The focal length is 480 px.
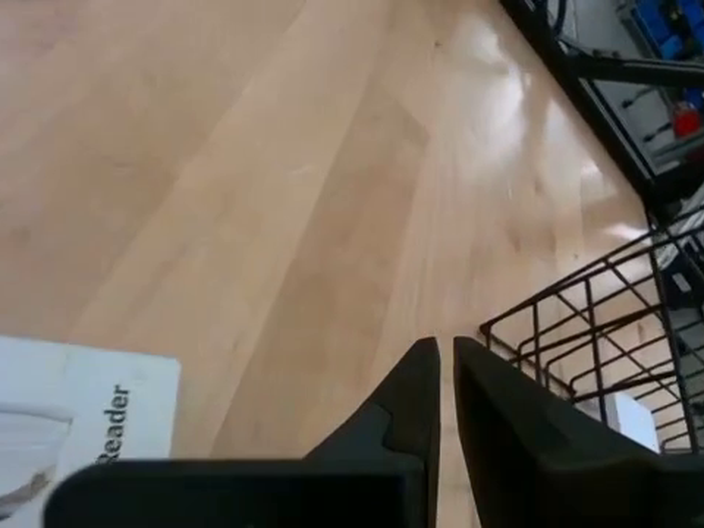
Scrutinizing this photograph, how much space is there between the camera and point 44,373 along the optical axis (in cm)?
10.5

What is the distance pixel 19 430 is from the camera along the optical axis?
0.098 meters

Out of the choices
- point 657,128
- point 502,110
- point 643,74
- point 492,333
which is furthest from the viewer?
point 657,128

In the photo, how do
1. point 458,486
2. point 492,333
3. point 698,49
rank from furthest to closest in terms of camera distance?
point 698,49 → point 492,333 → point 458,486

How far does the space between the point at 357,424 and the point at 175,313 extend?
0.090m

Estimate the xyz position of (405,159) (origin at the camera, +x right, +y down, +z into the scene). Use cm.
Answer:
(2.9, -5.5, 24.9)

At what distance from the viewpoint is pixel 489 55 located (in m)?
0.386

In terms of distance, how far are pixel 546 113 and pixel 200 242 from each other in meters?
0.390

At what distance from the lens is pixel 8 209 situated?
12.3 cm

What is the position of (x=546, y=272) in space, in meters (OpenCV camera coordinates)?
(0.135, 0.006, 0.318)

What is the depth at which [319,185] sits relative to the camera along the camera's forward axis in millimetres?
198

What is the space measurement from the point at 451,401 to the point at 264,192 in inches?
4.64

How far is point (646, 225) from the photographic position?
0.554m

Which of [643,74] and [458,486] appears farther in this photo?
[643,74]

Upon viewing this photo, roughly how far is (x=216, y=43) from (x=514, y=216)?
8.29 inches

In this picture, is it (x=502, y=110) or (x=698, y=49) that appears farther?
(x=698, y=49)

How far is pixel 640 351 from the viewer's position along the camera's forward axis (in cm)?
38.7

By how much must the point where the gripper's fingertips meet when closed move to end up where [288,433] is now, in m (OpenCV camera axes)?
(-0.040, 0.033, 0.042)

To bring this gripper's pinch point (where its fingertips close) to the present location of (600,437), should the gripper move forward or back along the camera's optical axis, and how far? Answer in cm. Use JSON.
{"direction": "back", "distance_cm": 4.9}

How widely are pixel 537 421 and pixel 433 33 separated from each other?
0.321 meters

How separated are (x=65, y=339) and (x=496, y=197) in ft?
0.835

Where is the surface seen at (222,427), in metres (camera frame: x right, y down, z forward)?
(-0.036, 0.046, 0.137)

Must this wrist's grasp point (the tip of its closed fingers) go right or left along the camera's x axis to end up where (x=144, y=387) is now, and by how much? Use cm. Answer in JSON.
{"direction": "left", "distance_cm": 6.8}

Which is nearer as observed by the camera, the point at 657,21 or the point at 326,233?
the point at 326,233

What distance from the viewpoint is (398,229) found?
0.730 ft

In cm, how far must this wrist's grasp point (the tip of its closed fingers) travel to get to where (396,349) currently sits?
8.8

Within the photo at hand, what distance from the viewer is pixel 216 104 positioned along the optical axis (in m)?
0.177
